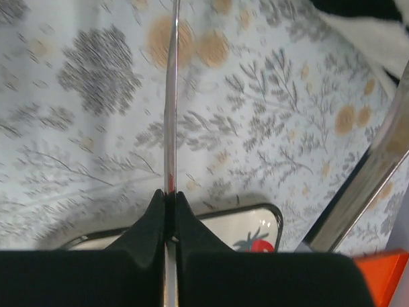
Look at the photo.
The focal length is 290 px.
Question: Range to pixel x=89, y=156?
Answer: 21.5 cm

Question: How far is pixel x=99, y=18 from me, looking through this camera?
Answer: 19.2 cm

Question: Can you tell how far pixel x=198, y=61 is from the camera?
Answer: 24.5 cm

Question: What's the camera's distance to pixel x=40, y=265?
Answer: 3.0 cm

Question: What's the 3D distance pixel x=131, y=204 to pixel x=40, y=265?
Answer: 22.5 cm

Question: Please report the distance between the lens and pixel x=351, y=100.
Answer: 38.0 cm

